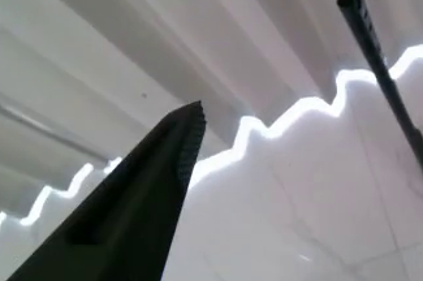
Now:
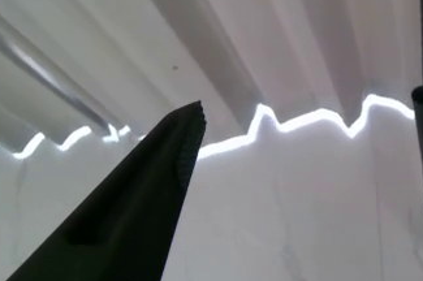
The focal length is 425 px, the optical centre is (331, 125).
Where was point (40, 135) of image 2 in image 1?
[47, 188]
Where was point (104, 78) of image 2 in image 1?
[87, 109]
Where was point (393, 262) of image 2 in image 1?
[394, 202]
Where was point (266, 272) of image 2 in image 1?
[281, 245]
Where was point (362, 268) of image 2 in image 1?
[367, 216]
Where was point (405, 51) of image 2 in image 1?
hidden
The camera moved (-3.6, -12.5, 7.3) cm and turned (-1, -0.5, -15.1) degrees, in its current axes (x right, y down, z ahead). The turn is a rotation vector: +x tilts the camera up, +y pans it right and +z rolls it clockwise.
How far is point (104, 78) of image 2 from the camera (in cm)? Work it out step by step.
Match in image 1: (87, 109)
Lens distortion: small
With the camera's turn undone = (87, 109) rotated by (1, 0.5, 15.1) degrees = (105, 39)
Disparity in y = 39 - 78 = -39 px
Pixels from centre = 39 - 125 = -86 px
Depth = (focal length · move down - pixels from centre · move ahead) / disparity = (425 · (-12.5) - (-86) · 7.3) / (-39) = (-5312.5 - (-627.8)) / (-39) = -4684.7 / (-39) = 120.1 cm
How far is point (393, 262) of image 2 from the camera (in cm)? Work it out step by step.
Match in image 1: (394, 202)
Lens distortion: small
With the camera's turn undone = (394, 202) rotated by (1, 0.5, 15.1) degrees = (376, 209)
Disparity in y = 209 - 262 = -53 px
Pixels from centre = 209 - 125 = 84 px
Depth = (focal length · move down - pixels from centre · move ahead) / disparity = (425 · (-12.5) - 84 · 7.3) / (-53) = (-5312.5 - 613.2) / (-53) = -5925.7 / (-53) = 111.8 cm
